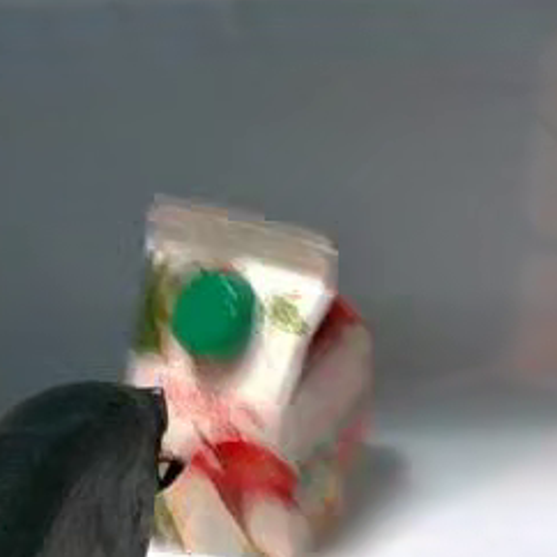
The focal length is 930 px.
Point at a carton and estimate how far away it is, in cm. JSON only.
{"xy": [252, 344], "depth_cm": 29.9}
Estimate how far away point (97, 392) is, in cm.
8.8
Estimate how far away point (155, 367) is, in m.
0.32
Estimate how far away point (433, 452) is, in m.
0.39
